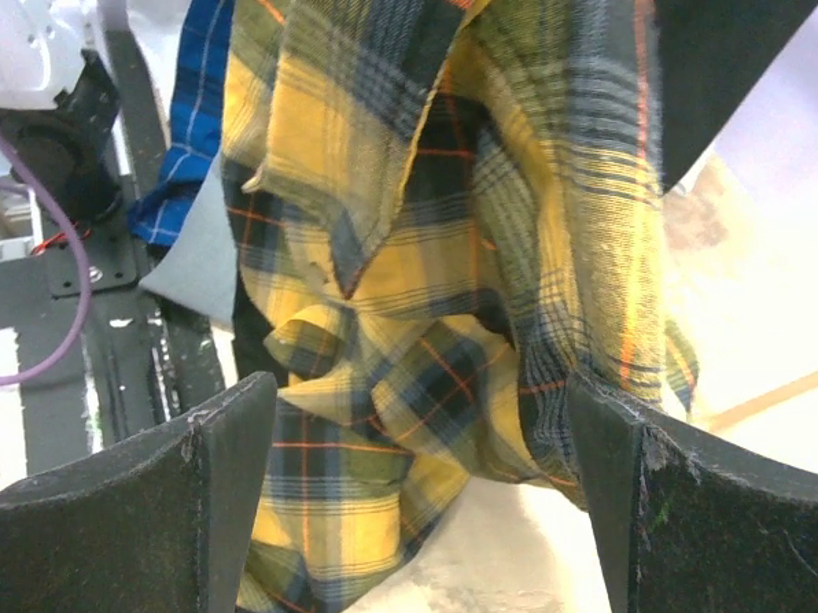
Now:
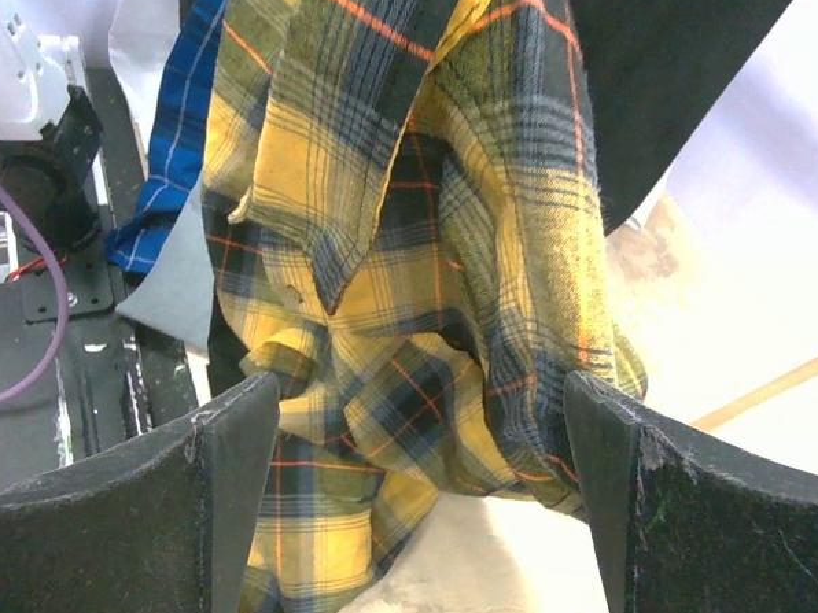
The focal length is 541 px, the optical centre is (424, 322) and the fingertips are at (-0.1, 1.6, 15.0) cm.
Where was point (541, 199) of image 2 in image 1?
[593, 185]
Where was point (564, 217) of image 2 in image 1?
[618, 208]
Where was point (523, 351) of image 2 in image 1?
[567, 351]
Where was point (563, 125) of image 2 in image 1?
[624, 96]
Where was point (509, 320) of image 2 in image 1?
[552, 315]
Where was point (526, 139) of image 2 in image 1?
[579, 111]
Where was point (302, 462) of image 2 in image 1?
[329, 444]
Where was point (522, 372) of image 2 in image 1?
[564, 372]
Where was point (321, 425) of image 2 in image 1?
[348, 407]
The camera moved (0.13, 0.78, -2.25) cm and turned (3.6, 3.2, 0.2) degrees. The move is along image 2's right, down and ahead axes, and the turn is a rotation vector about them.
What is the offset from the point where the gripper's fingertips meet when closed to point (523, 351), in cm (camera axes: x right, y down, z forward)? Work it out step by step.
In image 1: (567, 351)
Lens distortion: small
With the camera's turn undone = (567, 351) rotated by (-3.6, -3.2, -0.2) degrees = (536, 384)
Disparity in y = 384 - 351 = 33 px
Pixels from centre = 384 - 322 = 62 px
Depth = (focal length * move down - pixels from centre * move ahead) / disparity = (541 * 0.78 - 62 * (-2.25)) / 33 = (421.98 - (-139.5)) / 33 = 561.48 / 33 = 17.0 cm
Right of the camera = (x - centre x) * depth / focal length = (523 - 424) * 17.0 / 541 = 3.1 cm
Down from the camera = (y - centre y) * depth / focal length = (351 - 322) * 17.0 / 541 = 0.9 cm
From the fingertips = (right, down, depth) - fingertips = (3.1, 0.9, 17.0) - (-0.1, 1.6, 15.0) = (3.2, -0.7, 2.0) cm
Would closing now pinch that exact spot? no
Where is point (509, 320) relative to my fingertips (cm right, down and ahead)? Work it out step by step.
In image 1: (552, 315)
Lens distortion: small
With the camera's turn undone = (552, 315) rotated by (-3.6, -3.2, -0.2) degrees = (521, 349)
Disparity in y = 349 - 320 = 29 px
Pixels from centre = 349 - 322 = 27 px
Depth = (focal length * move down - pixels from centre * move ahead) / disparity = (541 * 0.78 - 27 * (-2.25)) / 29 = (421.98 - (-60.75)) / 29 = 482.73 / 29 = 16.6 cm
Right of the camera = (x - centre x) * depth / focal length = (509 - 424) * 16.6 / 541 = 2.6 cm
Down from the camera = (y - centre y) * depth / focal length = (320 - 322) * 16.6 / 541 = -0.1 cm
From the fingertips = (right, down, depth) - fingertips = (2.6, -0.1, 16.6) - (-0.1, 1.6, 15.0) = (2.7, -1.7, 1.6) cm
Would closing now pinch that exact spot? no
